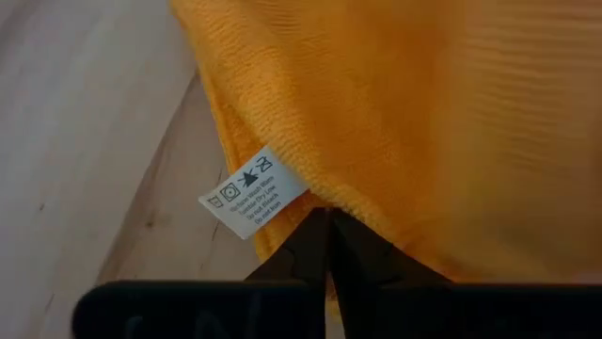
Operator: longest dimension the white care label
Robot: 28 millimetres.
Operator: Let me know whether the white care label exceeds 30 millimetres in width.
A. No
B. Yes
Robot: A.
